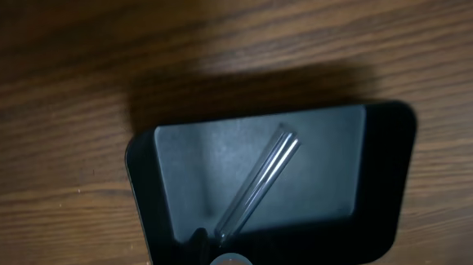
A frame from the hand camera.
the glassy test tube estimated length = 11 cm.
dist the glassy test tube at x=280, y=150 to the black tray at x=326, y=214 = 8 cm.
